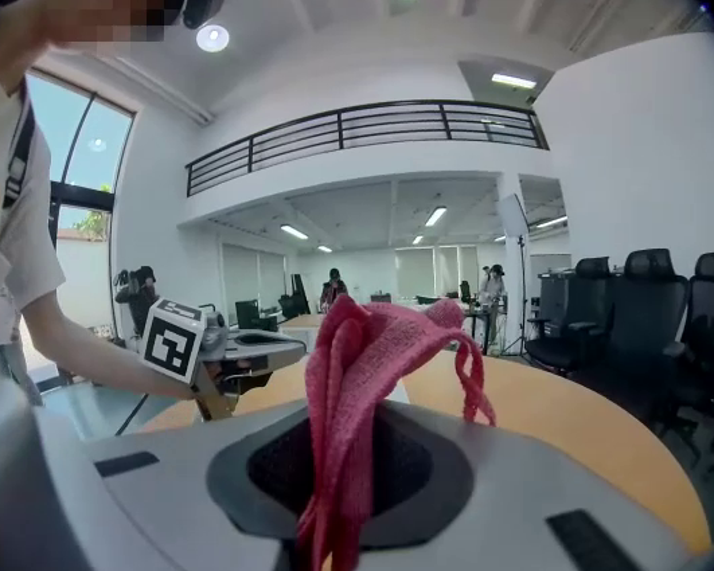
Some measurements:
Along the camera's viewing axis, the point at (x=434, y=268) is 6.30 metres out.
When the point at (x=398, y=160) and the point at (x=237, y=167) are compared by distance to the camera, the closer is the point at (x=398, y=160).
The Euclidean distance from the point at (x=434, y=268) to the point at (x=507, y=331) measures 3.86 metres.
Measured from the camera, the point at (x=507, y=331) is 2.65 metres away.
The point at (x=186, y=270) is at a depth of 3.75 metres.
